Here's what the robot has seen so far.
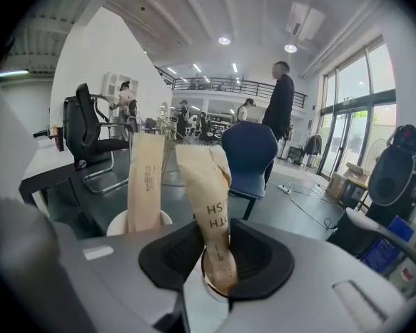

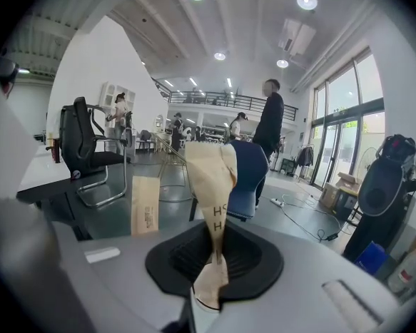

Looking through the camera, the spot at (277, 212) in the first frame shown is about one thousand ten millimetres away.
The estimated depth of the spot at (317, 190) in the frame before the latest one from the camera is one thousand six hundred nineteen millimetres.
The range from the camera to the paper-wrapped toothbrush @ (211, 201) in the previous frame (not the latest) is ninety-two millimetres.
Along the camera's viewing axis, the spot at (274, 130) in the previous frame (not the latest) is nine hundred eighty-five millimetres out.
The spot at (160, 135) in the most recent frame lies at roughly four thousand ninety-six millimetres from the camera.
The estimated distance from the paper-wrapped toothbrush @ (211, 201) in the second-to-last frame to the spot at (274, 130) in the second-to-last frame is one thousand two hundred eighteen millimetres.
